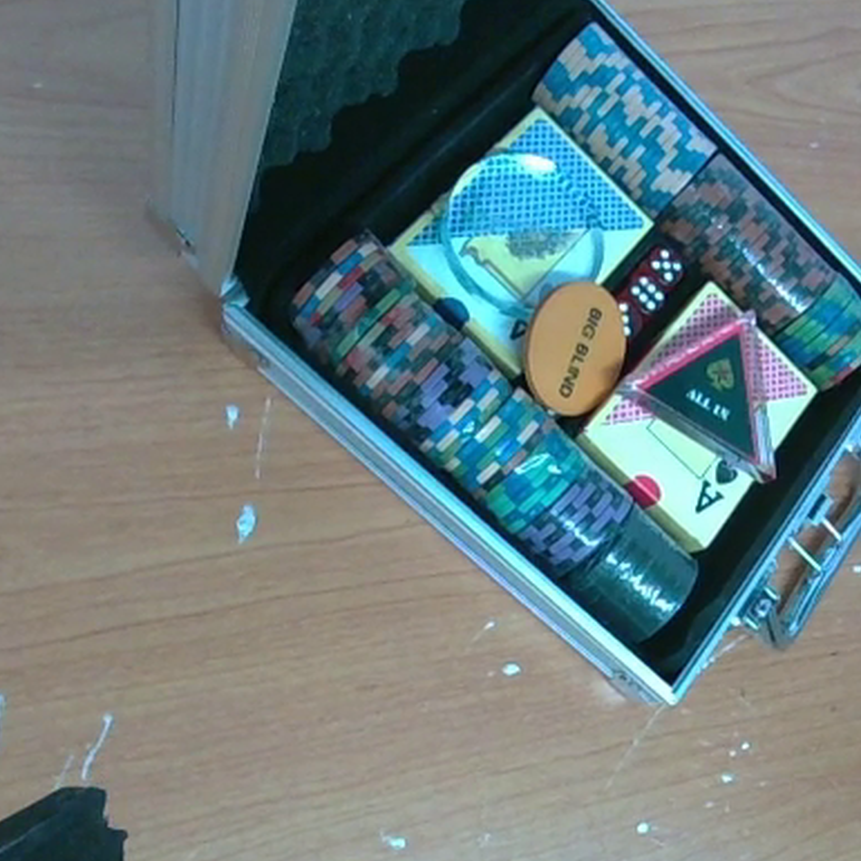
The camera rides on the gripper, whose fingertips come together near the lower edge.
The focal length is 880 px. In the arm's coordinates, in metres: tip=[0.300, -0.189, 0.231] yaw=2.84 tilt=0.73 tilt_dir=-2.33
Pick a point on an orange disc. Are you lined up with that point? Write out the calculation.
Orange disc: at (578, 327)
Where the gripper would land, going straight down: (295, 755)
Offset right in the image ≈ 0.088 m
Offset up in the image ≈ 0.150 m
Image right, in the arm's axes = (cos(yaw), sin(yaw)) = (cos(2.84), sin(2.84)) = (-0.955, 0.297)
Image up, in the arm's axes = (-sin(yaw), cos(yaw)) = (-0.297, -0.955)
Move = offset right · image right + offset up · image up = 0.088 · (-0.955, 0.297) + 0.150 · (-0.297, -0.955) = (-0.129, -0.117) m
Target = tip + move = (0.300, -0.189) + (-0.129, -0.117) = (0.171, -0.306) m
Length of the move = √((-0.129)² + (-0.117)²) = 0.174 m
Lined up (within 0.02 m)? 0.174 ≥ 0.02, so no
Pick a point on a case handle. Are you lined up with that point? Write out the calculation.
Case handle: at (777, 618)
Where the gripper would land, going straight down: (295, 755)
Offset right in the image ≈ 0.180 m
Offset up in the image ≈ 0.049 m
Image right, in the arm's axes = (cos(yaw), sin(yaw)) = (cos(2.84), sin(2.84)) = (-0.955, 0.297)
Image up, in the arm's axes = (-sin(yaw), cos(yaw)) = (-0.297, -0.955)
Move = offset right · image right + offset up · image up = 0.180 · (-0.955, 0.297) + 0.049 · (-0.297, -0.955) = (-0.186, 0.007) m
Target = tip + move = (0.300, -0.189) + (-0.186, 0.007) = (0.114, -0.182) m
Length of the move = √((-0.186)² + 0.007²) = 0.186 m
Lined up (within 0.02 m)? 0.186 ≥ 0.02, so no
